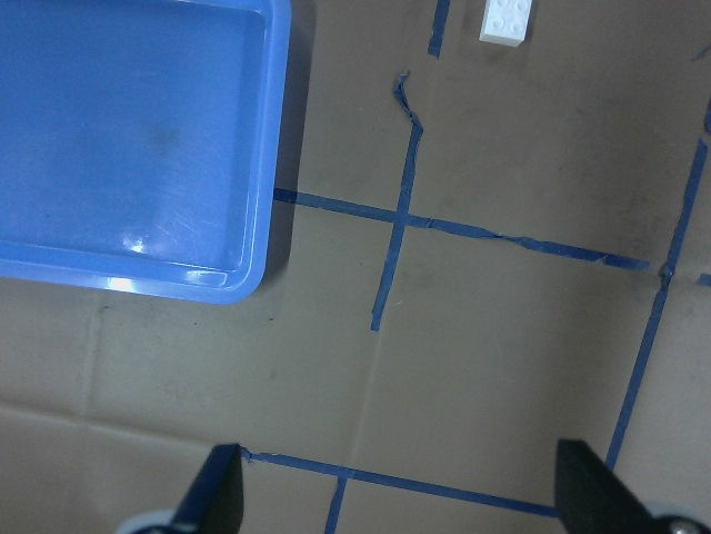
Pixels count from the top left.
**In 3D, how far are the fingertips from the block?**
35.5 centimetres

